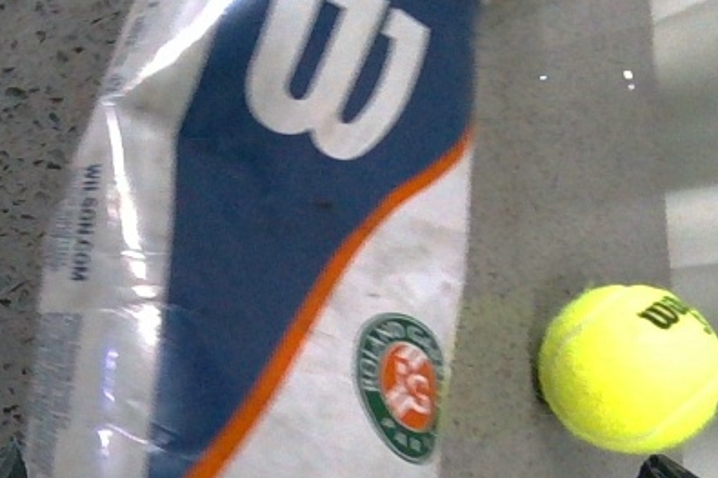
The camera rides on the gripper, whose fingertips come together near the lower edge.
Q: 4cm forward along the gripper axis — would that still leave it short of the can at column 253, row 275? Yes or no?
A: No.
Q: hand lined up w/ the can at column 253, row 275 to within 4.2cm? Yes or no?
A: Yes.
